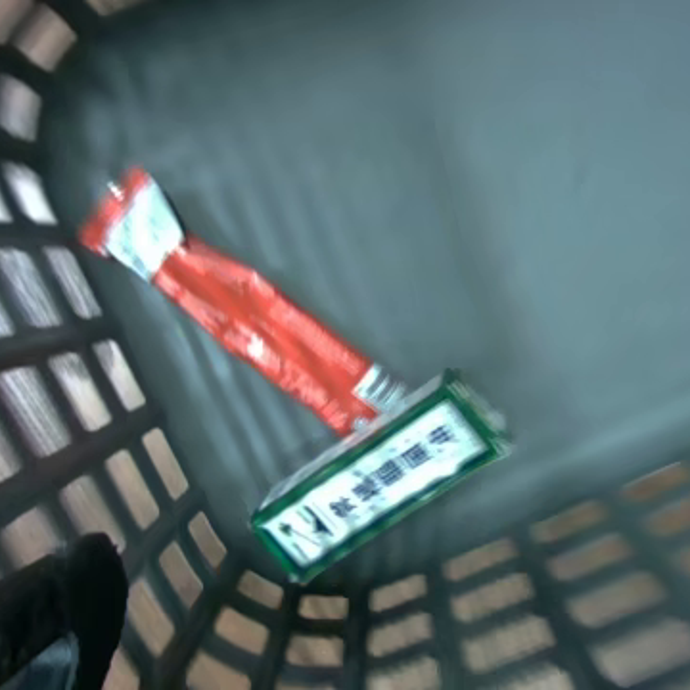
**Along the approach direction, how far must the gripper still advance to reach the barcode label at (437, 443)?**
In the gripper's forward direction, the gap from the tips to the barcode label at (437, 443) measures 110 mm.

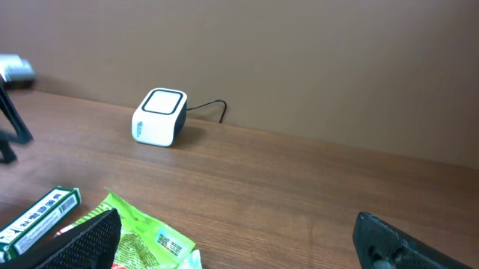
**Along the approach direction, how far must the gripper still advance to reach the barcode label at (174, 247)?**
In the gripper's forward direction, the gap from the tips to the barcode label at (174, 247) measures 114 mm.

